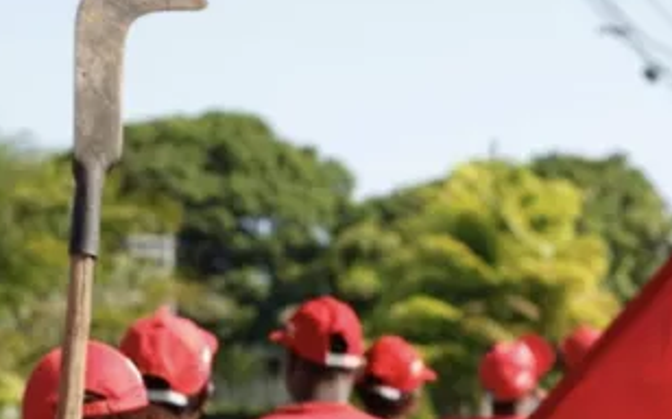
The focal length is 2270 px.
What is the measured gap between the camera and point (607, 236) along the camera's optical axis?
6790cm

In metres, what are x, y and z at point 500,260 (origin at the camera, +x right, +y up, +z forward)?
(2.89, -0.90, 39.92)

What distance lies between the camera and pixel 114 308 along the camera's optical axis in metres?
23.6

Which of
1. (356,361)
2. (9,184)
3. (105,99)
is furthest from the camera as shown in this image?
(9,184)

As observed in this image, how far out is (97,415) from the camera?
426cm

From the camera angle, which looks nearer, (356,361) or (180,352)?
(180,352)

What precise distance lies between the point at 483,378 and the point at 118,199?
51.6ft

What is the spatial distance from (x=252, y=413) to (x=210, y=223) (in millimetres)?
8234

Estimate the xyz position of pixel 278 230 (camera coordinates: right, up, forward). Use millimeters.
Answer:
(-1879, -674, 73727)

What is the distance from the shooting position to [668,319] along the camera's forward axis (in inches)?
304

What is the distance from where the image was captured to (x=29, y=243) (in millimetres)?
22214

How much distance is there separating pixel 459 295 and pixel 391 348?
110 feet

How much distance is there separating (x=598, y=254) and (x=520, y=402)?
31.7 m

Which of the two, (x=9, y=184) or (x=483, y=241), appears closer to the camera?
(x=9, y=184)

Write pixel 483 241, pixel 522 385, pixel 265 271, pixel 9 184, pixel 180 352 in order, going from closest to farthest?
pixel 180 352 → pixel 522 385 → pixel 9 184 → pixel 483 241 → pixel 265 271

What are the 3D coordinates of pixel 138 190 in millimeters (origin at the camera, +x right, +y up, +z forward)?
(-2179, 205, 25019)

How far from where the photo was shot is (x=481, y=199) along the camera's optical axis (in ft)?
132

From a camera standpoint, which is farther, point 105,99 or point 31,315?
point 31,315

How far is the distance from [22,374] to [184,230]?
49757 millimetres

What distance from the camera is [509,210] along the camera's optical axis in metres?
39.9

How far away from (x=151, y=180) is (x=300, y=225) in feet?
19.7

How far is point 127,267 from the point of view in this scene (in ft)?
80.0

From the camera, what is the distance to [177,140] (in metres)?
73.5
